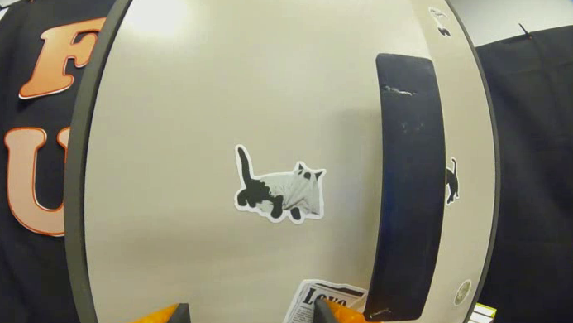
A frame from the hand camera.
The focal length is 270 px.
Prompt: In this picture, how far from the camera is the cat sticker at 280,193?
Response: From the viewpoint of this photo, the cat sticker at 280,193 is 15 centimetres away.

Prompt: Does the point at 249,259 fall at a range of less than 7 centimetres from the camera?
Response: no

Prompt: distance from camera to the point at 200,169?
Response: The point at 200,169 appears at a camera distance of 14 centimetres.

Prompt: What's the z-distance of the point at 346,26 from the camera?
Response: The depth of the point at 346,26 is 18 centimetres.

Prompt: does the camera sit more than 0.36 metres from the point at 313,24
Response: no

